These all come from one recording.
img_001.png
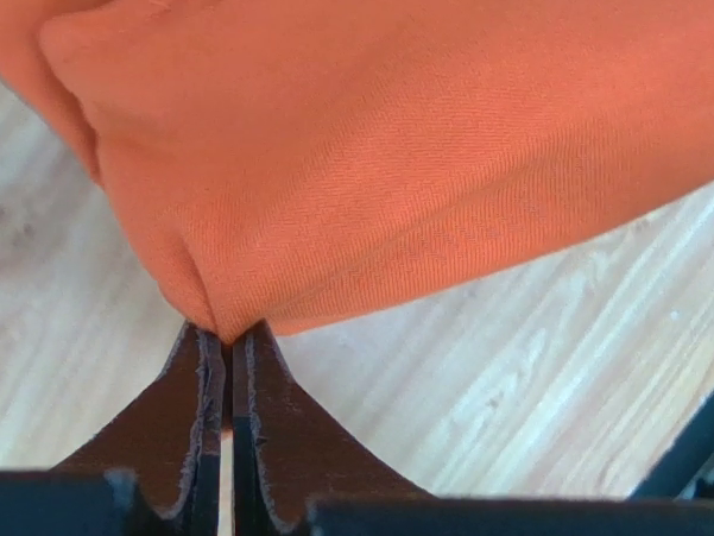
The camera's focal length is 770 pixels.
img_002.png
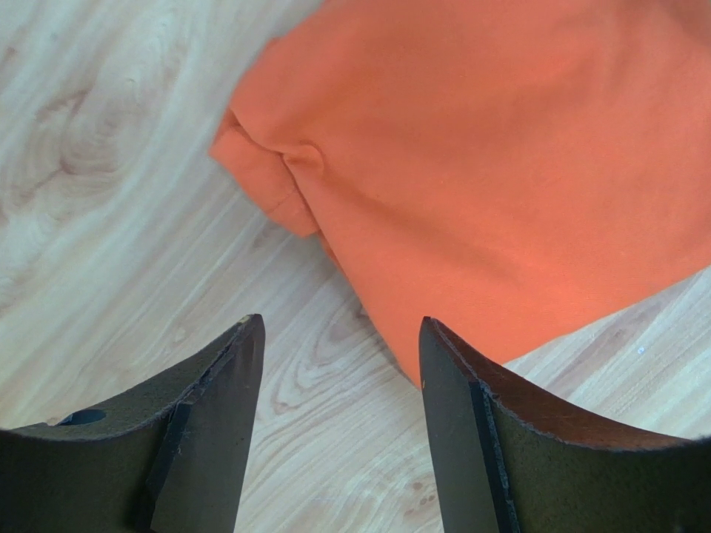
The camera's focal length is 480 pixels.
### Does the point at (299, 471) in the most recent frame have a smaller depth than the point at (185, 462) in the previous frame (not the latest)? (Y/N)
N.

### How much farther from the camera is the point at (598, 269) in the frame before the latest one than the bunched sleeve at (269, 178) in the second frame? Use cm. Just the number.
7.2

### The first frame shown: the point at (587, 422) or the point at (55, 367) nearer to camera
point at (55, 367)

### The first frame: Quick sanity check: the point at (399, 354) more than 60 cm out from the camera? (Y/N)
N.

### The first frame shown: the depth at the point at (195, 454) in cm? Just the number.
8.2

